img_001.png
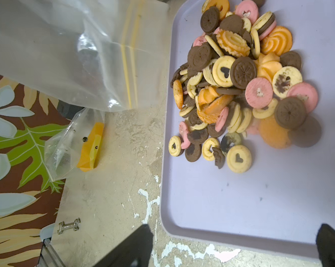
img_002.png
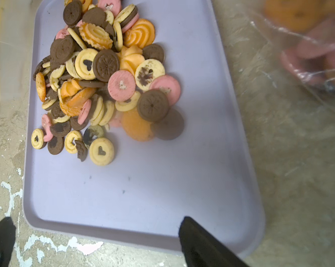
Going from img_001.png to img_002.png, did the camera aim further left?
no

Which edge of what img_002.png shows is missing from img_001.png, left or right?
right

